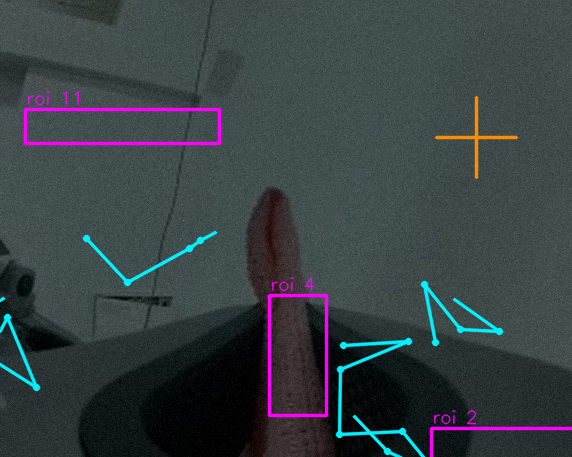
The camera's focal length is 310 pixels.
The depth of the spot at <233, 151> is 41 inches.
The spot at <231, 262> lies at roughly 40 inches from the camera.
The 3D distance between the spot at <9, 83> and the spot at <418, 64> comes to 52 inches.
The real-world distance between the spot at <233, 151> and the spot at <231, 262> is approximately 15 inches.
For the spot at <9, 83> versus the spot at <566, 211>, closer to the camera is the spot at <566, 211>.
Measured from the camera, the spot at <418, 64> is 18 inches away.
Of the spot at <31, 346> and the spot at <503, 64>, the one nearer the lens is the spot at <31, 346>.
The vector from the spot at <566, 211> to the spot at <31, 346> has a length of 21 inches.
